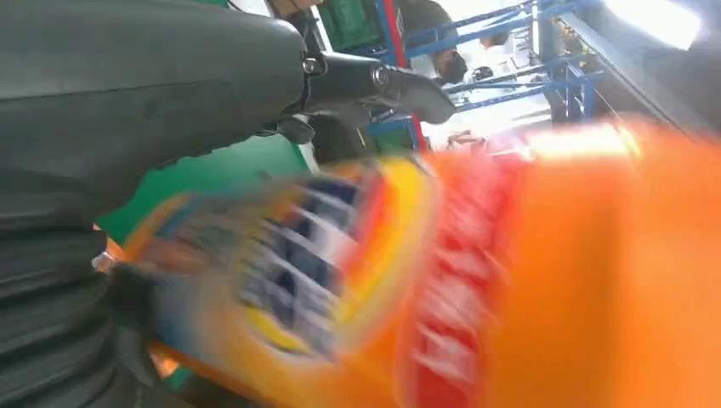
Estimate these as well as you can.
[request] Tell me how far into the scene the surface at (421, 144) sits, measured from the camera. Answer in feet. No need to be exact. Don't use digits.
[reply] Seven feet.
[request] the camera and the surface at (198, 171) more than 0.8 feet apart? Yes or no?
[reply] Yes.
